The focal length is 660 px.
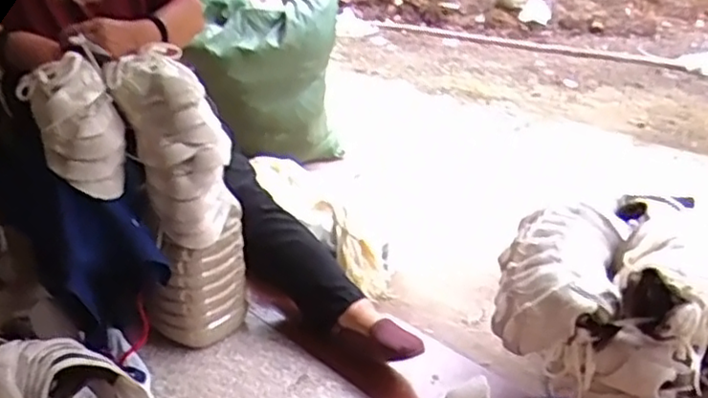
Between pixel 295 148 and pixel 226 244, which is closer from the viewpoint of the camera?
pixel 226 244

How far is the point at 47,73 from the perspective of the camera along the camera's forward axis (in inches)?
45.69

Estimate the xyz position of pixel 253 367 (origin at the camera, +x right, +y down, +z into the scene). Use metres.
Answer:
(-0.198, 0.331, 1.293)

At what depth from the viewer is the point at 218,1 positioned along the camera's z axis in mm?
2349

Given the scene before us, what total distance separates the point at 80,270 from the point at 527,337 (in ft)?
2.571

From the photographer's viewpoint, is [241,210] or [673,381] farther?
[241,210]

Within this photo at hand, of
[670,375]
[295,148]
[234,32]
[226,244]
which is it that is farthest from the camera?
[295,148]

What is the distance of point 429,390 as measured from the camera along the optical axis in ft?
4.142

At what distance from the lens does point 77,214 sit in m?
1.150

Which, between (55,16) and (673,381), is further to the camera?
(55,16)

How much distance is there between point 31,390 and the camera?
1.050m

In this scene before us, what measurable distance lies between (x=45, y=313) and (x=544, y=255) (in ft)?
3.161

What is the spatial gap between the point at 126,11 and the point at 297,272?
651 millimetres

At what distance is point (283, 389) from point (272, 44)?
3.972ft

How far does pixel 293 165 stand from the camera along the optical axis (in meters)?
1.740

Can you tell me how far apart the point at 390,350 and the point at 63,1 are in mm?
965

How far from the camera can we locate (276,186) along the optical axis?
171.8cm

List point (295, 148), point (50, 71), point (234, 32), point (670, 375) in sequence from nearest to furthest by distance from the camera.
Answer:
point (670, 375), point (50, 71), point (234, 32), point (295, 148)

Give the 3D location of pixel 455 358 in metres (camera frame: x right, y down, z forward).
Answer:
(0.202, 0.316, 1.307)

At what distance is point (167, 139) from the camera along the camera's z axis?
117.6 centimetres

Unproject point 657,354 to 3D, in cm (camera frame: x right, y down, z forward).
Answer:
(46.5, 23.8, 100.9)

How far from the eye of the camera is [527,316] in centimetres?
109.8

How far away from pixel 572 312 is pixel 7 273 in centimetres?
131.8
